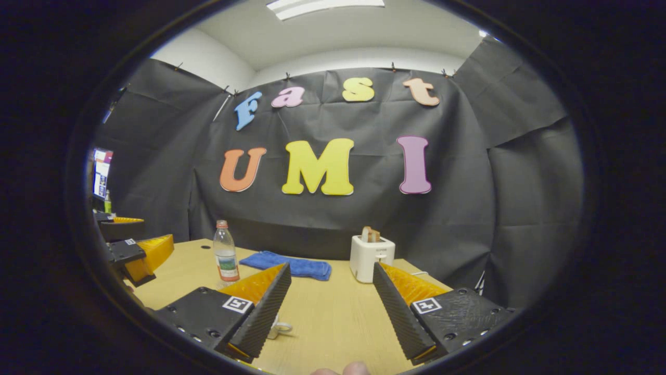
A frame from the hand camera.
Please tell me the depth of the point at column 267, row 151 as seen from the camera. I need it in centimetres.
81.8
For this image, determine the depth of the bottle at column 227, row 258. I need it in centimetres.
34.4
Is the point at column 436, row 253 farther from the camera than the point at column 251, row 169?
No.
